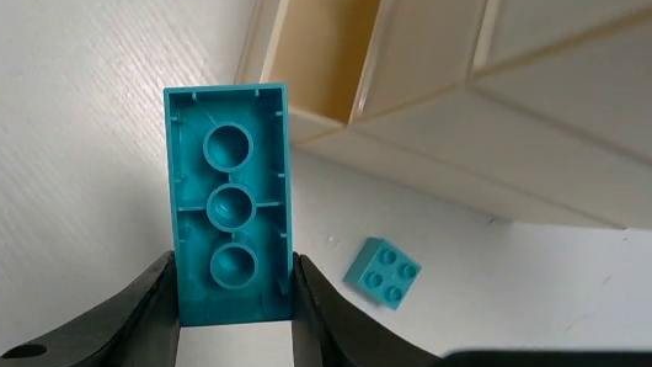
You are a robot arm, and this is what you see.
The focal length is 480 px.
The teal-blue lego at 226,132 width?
0.031 m
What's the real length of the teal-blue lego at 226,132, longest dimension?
0.063 m
